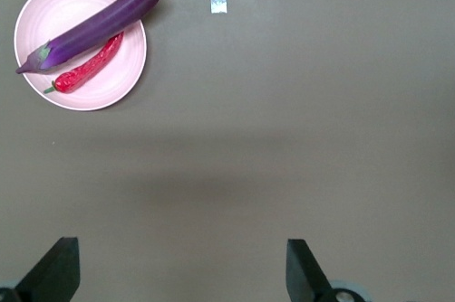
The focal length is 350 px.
lateral correction for the chili:
left
the eggplant distance from fingertips:
40.6 centimeters
TCP approach distance the chili:
38.2 centimeters
Wrist camera up/down from the gripper's centerline toward the chili:
up
